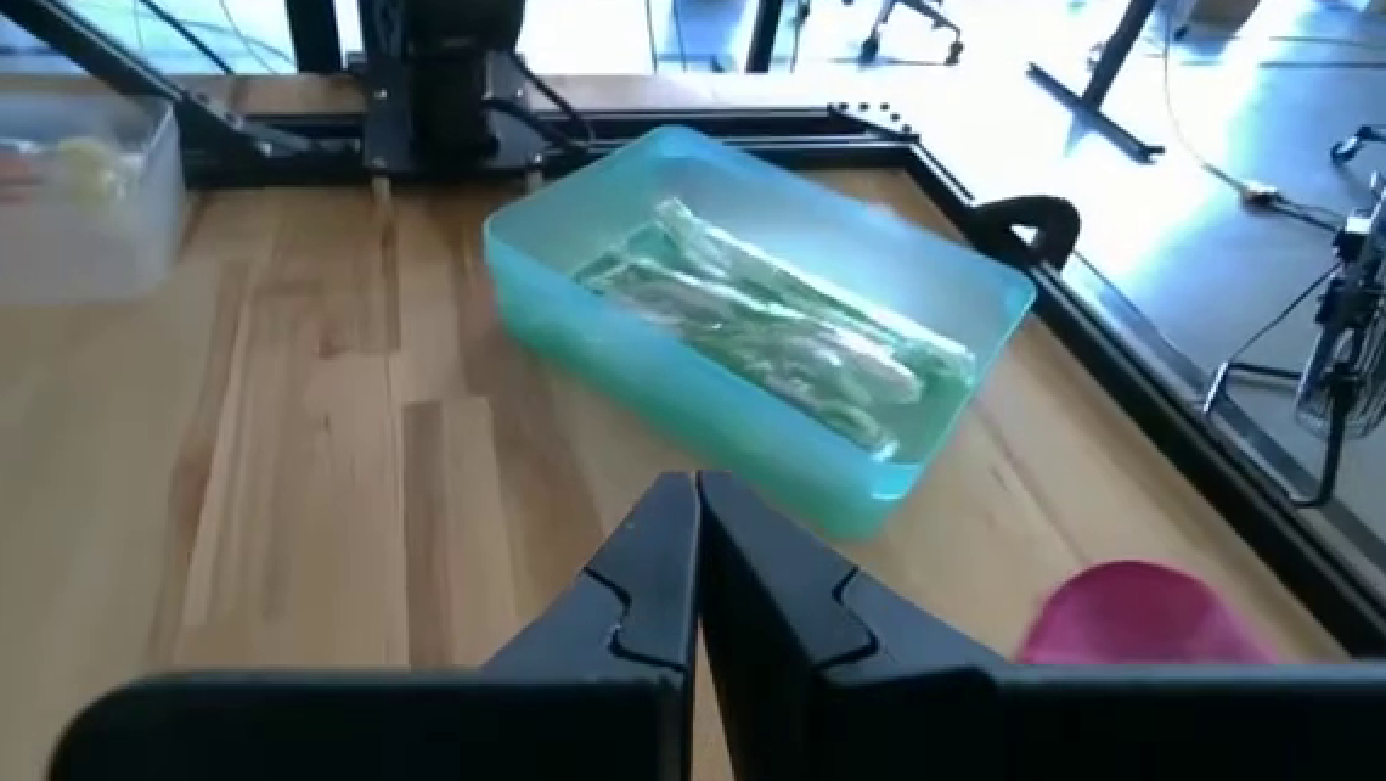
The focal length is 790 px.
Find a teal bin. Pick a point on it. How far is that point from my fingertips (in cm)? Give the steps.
Where the fingertips would meet: at (708, 497), depth ~ 10.9 cm
Teal bin: at (835, 237), depth ~ 49.3 cm
Forward = object depth - fingertip depth = 49.3 - 10.9 = 38.4 cm
Right of the fingertips ~ 11.7 cm
Down from the fingertips ~ -9.7 cm
Distance = sqrt(forward**2 + right**2 + down**2) = sqrt(38.4**2 + 11.7**2 + (-9.7)**2) = 41.3 cm
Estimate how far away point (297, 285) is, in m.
0.469
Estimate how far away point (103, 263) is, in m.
0.425
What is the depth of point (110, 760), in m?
0.035
